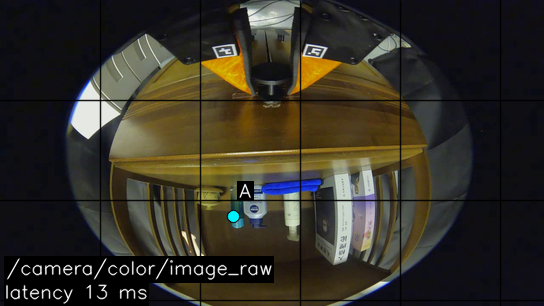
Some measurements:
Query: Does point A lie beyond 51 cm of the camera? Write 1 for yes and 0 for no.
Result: 0
